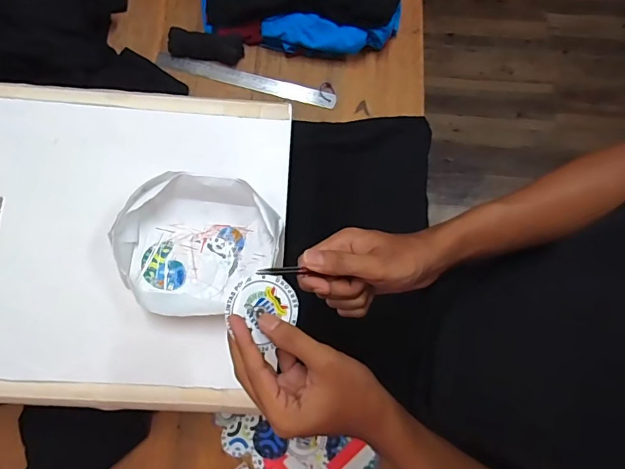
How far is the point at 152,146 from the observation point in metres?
0.561

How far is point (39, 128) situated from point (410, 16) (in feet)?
2.124

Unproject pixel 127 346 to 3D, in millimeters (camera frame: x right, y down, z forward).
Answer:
(-222, 135, 520)

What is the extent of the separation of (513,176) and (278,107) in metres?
1.264

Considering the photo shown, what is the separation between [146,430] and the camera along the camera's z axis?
65.1 centimetres

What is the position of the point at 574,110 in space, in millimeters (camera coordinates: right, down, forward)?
(976, -462, 1685)

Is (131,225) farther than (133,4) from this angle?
No

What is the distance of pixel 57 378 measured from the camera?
50.4 cm

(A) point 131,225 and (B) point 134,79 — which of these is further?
(B) point 134,79

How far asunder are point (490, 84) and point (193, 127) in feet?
4.713

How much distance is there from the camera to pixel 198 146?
22.61 inches

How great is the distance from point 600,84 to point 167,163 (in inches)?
70.74

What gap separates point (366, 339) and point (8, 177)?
1.866 ft

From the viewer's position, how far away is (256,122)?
0.587m

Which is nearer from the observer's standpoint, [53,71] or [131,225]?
[131,225]

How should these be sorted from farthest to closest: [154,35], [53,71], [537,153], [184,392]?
[537,153]
[154,35]
[53,71]
[184,392]

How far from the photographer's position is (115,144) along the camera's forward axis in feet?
1.827

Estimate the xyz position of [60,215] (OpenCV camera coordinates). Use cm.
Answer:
(-31.7, -2.4, 54.2)

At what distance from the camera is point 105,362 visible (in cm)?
51.3

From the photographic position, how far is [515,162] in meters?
1.619

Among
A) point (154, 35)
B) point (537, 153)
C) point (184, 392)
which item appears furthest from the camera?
point (537, 153)

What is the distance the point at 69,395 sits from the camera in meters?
0.508

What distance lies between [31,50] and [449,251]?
0.704 metres
